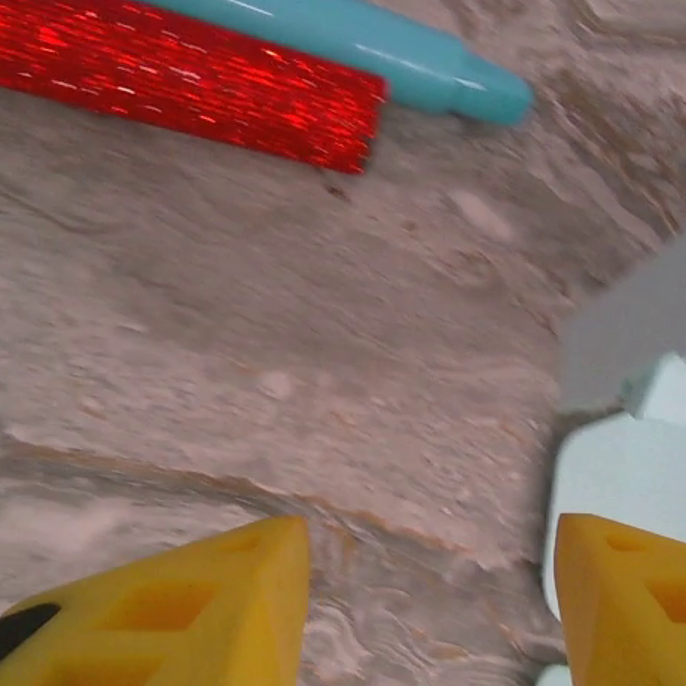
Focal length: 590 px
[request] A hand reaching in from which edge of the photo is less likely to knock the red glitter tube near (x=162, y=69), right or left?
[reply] Right.
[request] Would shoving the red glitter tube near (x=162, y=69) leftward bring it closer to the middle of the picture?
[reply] No.
